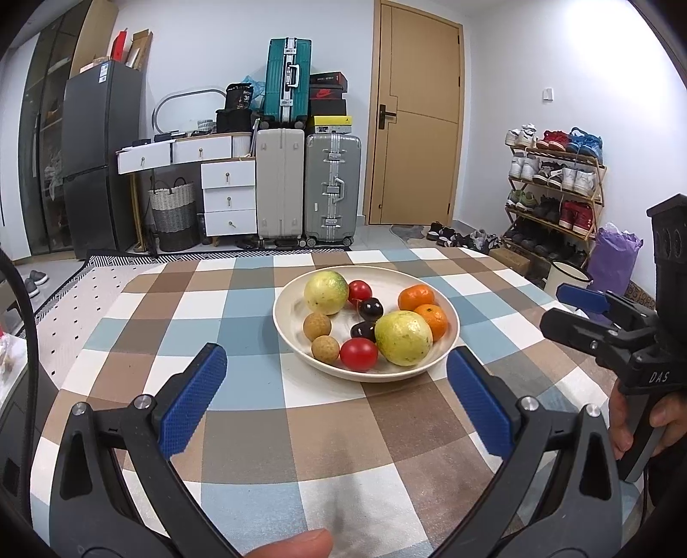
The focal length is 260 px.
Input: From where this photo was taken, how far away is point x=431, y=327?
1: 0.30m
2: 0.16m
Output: 1
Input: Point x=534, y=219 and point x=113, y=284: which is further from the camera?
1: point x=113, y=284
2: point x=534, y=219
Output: 2
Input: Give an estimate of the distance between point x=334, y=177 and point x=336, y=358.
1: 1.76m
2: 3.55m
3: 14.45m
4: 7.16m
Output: 1
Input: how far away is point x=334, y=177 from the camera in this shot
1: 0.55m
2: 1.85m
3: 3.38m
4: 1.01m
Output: 2
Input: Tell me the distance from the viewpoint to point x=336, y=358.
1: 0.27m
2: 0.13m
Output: 1
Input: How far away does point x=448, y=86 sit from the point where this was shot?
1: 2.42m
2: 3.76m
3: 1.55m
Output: 1
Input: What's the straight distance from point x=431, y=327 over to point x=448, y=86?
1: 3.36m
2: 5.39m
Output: 1
